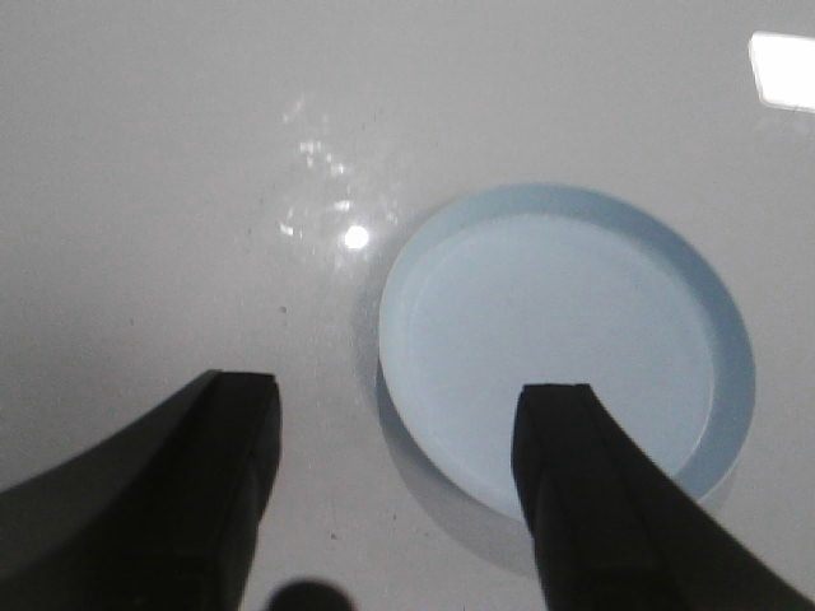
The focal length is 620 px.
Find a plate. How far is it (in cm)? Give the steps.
Location: (530, 283)
Edge pixels: (382, 367), (744, 326)
Span in the image = sqrt((744 - 382)**2 + (367 - 326)**2) = 364 px
Real span ~ 19.0 cm
Distance from the camera = focal length * real span / span in the image = 620 * 19.0 / 364 = 32.4 cm
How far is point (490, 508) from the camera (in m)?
0.288
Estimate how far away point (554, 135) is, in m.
0.393
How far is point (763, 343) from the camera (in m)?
0.337
